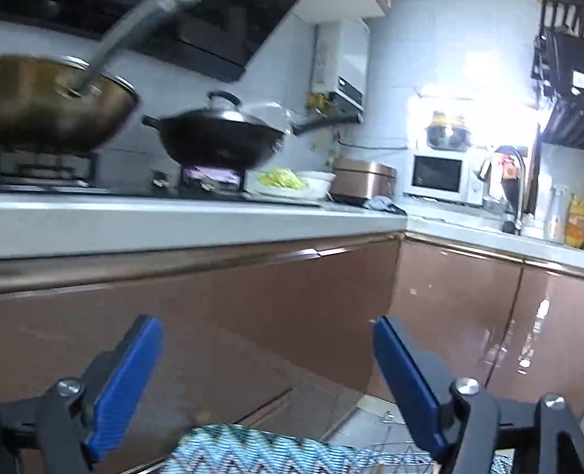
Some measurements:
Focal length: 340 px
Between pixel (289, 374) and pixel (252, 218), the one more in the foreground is pixel (252, 218).
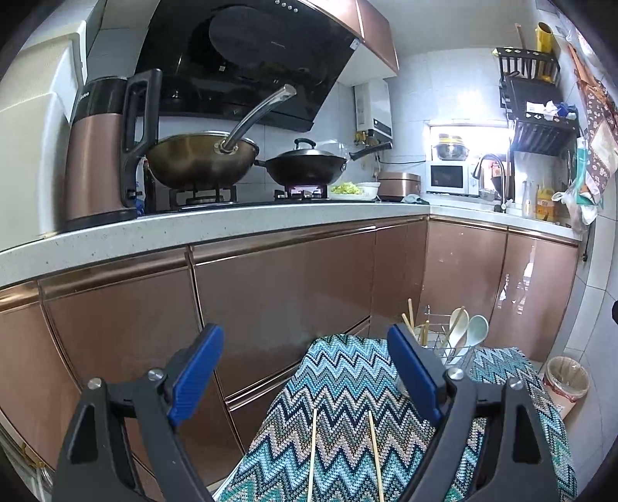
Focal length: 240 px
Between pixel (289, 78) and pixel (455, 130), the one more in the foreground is pixel (289, 78).
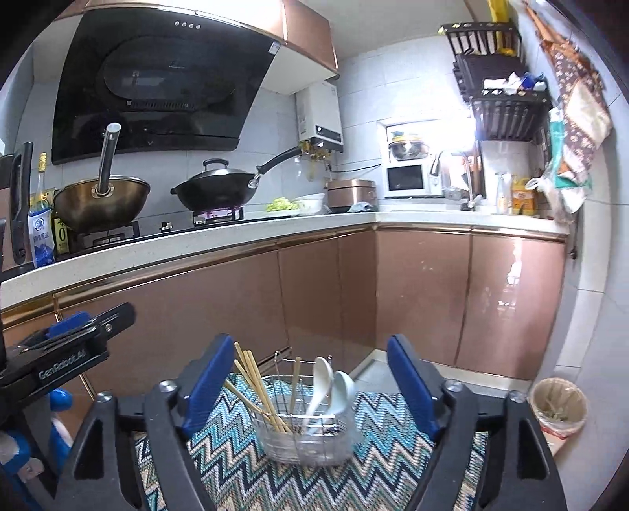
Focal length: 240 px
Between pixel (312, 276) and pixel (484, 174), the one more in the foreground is pixel (312, 276).
